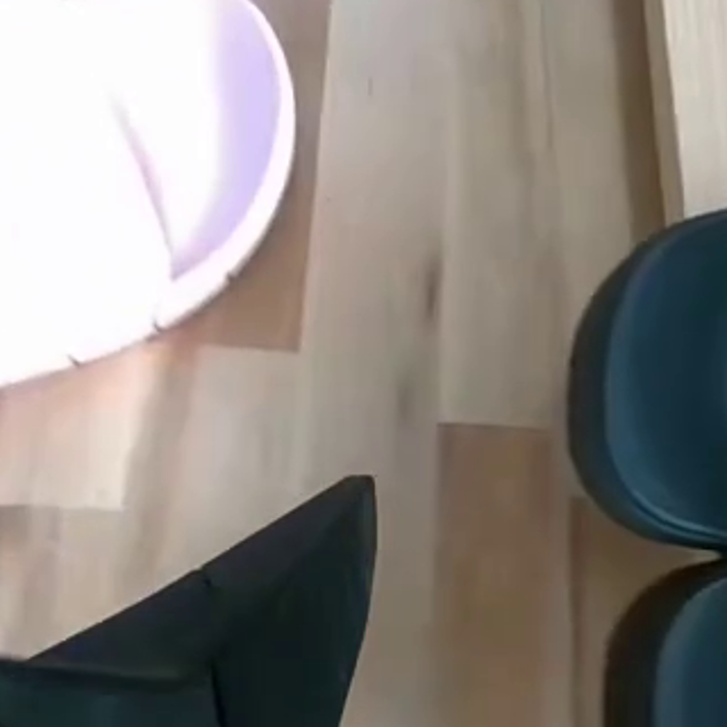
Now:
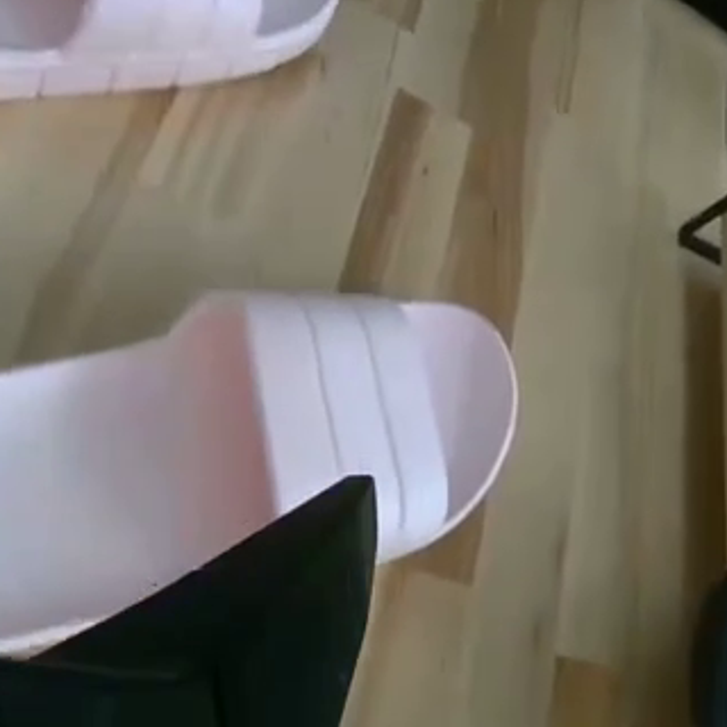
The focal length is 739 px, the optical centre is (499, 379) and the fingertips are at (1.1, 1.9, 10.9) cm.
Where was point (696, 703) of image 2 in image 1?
[574, 435]
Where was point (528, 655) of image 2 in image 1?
[395, 427]
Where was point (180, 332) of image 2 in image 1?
out of view
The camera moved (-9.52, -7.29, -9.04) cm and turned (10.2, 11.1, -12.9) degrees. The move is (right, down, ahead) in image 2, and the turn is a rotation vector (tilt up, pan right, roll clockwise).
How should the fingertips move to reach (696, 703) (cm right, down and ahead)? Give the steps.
In image 1: (574, 435)
Lens distortion: small
Corrected for the turn = (574, 435) rotated by (-10.2, -11.1, 12.9) degrees = (401, 570)
Disparity in x = 401 - 696 = -295 px
Pixels from centre = 401 - 499 = -98 px
Depth = (focal length * move right - pixels from centre * move ahead) / disparity = (739 * (-9.52) - (-98) * (-9.04)) / (-295) = (-7035.28 - 885.92) / (-295) = -7921.2 / (-295) = 26.9 cm
Right of the camera = (x - centre x) * depth / focal length = (696 - 499) * 26.9 / 739 = 7.2 cm
Down from the camera = (y - centre y) * depth / focal length = (703 - 379) * 26.9 / 739 = 11.8 cm
From the fingertips = (right, down, depth) - fingertips = (7.2, 11.8, 26.9) - (1.1, 1.9, 10.9) = (6.1, 9.9, 16.0) cm
Between the fingers? no
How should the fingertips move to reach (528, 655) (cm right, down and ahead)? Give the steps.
In image 1: (395, 427)
Lens distortion: small
Corrected for the turn = (395, 427) rotated by (-10.2, -11.1, 12.9) degrees = (215, 524)
Disparity in x = 215 - 528 = -313 px
Pixels from centre = 215 - 499 = -284 px
Depth = (focal length * move right - pixels from centre * move ahead) / disparity = (739 * (-9.52) - (-284) * (-9.04)) / (-313) = (-7035.28 - 2567.36) / (-313) = -9602.64 / (-313) = 30.7 cm
Right of the camera = (x - centre x) * depth / focal length = (528 - 499) * 30.7 / 739 = 1.2 cm
Down from the camera = (y - centre y) * depth / focal length = (655 - 379) * 30.7 / 739 = 11.5 cm
From the fingertips = (right, down, depth) - fingertips = (1.2, 11.5, 30.7) - (1.1, 1.9, 10.9) = (0.1, 9.6, 19.8) cm
Between the fingers? no
